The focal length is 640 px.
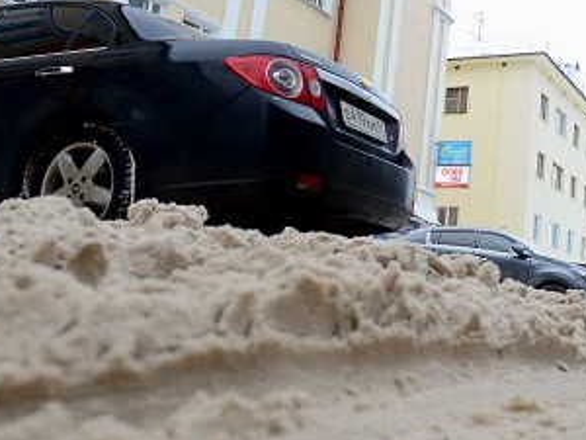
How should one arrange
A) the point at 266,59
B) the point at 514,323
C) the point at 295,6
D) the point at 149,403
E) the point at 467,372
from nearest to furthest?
the point at 149,403 → the point at 467,372 → the point at 514,323 → the point at 266,59 → the point at 295,6

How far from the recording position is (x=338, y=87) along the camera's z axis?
3501 millimetres

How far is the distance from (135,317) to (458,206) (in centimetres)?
2463

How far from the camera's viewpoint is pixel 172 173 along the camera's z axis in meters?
3.25

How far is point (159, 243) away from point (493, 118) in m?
25.8

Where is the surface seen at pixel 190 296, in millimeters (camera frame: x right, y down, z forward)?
(-227, 174, 1564)

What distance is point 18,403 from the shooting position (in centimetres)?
121

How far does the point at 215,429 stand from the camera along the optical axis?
1.24 metres

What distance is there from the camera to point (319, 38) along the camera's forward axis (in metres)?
14.2

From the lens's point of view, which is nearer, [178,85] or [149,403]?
[149,403]

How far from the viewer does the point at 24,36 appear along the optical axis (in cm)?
413

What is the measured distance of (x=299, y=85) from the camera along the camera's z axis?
330 cm

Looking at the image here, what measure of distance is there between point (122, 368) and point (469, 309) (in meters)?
1.16

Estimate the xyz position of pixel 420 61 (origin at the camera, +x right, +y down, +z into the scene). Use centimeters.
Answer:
(329, -407, 1600)

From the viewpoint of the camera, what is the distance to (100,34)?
375cm

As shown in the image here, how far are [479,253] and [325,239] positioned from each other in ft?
25.5

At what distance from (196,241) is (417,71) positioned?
1463cm

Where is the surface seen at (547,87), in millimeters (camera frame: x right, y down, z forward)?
(11321, -5925, 26854)

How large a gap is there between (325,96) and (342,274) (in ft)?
5.83

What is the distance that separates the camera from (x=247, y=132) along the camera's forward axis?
3.15 m

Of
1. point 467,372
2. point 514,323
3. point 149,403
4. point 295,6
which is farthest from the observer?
point 295,6

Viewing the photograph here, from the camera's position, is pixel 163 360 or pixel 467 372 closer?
pixel 163 360

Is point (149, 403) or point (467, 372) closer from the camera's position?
point (149, 403)
